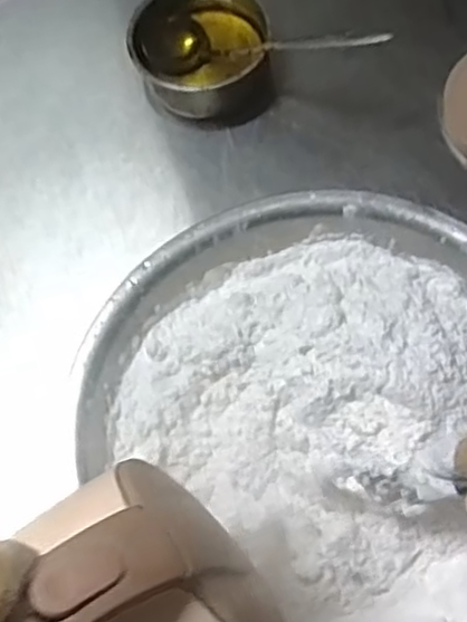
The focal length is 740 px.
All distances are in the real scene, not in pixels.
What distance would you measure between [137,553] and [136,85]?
55.7cm

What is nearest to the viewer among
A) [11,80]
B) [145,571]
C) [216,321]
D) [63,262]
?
[145,571]

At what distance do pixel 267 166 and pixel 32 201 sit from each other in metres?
0.229

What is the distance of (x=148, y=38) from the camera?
29.46 inches

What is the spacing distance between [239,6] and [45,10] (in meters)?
0.232

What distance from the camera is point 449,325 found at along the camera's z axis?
1.778ft

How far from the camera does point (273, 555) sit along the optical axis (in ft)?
1.704

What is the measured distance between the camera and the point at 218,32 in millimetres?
766

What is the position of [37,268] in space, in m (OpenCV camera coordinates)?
(-0.181, -0.039, 0.708)

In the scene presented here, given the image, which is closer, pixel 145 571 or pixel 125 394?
pixel 145 571

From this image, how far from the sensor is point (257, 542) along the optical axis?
523 mm

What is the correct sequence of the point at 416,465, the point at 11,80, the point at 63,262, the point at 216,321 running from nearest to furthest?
1. the point at 416,465
2. the point at 216,321
3. the point at 63,262
4. the point at 11,80

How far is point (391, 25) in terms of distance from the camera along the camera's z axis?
790 millimetres

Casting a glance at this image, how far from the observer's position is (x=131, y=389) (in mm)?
571

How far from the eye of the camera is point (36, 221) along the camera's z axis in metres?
0.727

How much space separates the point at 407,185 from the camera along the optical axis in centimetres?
69.3

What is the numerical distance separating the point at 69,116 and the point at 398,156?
0.333m

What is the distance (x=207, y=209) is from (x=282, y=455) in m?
0.267

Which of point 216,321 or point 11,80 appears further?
point 11,80

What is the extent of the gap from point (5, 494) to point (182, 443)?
163mm

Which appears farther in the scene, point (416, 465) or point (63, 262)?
point (63, 262)

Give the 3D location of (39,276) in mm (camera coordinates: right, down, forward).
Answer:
(-178, -32, 704)

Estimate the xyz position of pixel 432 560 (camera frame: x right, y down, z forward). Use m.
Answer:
(0.141, 0.176, 0.512)
